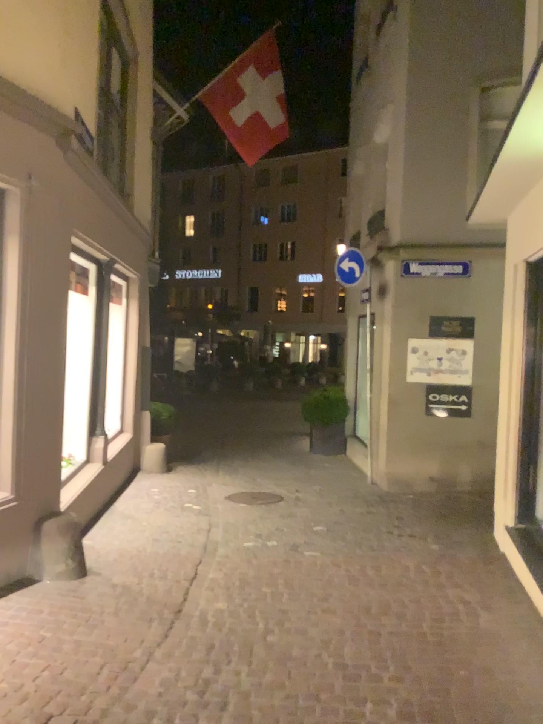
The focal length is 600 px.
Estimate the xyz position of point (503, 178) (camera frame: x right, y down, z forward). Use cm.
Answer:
(162, -123, 420)

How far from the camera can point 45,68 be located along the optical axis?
4.22 meters

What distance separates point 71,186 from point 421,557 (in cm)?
412

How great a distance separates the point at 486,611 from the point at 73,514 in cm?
310

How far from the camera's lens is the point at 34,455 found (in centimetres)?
425

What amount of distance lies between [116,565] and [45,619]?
1010mm

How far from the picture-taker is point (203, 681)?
2988 millimetres

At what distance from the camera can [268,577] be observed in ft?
14.7

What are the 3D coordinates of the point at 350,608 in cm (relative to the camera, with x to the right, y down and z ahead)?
(52, 165, 390)

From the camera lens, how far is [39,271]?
13.9 feet

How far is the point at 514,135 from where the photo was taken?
132 inches

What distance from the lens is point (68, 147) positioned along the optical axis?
4.63 meters

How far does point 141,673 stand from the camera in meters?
3.06

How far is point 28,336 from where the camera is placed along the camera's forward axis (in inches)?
163

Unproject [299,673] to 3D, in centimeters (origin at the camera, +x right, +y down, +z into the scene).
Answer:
(15, 163, 307)

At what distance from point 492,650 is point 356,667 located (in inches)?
32.3
